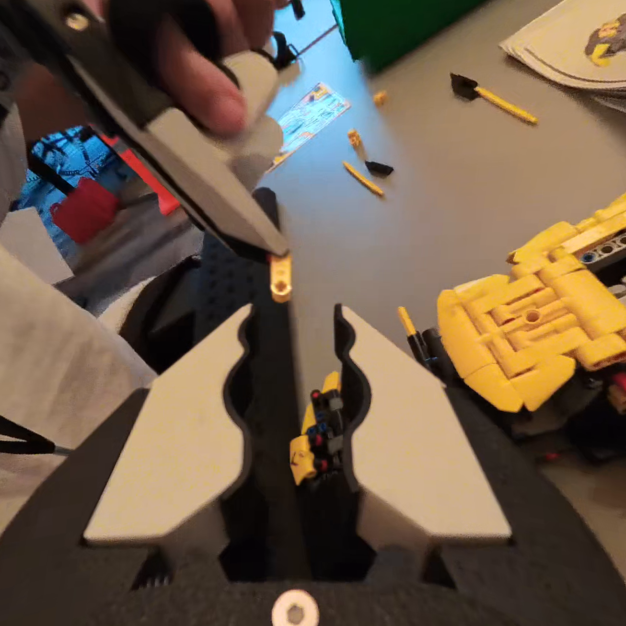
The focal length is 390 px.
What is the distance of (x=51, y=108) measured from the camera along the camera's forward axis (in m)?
0.350

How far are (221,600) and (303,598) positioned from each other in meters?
0.011

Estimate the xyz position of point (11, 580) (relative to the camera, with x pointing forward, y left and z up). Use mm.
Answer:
(52, 45, -40)

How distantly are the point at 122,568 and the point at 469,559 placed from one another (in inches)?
2.09

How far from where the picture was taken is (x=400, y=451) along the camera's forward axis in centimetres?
7.6

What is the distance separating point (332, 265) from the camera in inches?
13.76

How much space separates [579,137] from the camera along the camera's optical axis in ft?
0.960

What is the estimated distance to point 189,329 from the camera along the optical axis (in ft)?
1.546

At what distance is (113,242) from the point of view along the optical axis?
269.1 centimetres

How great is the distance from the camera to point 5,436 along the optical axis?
24.3 cm

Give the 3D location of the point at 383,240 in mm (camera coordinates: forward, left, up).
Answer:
(334, -58, 58)

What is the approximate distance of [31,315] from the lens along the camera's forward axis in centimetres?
28.9

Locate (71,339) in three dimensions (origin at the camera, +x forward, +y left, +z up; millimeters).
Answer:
(309, 199, -23)

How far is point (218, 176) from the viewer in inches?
5.85
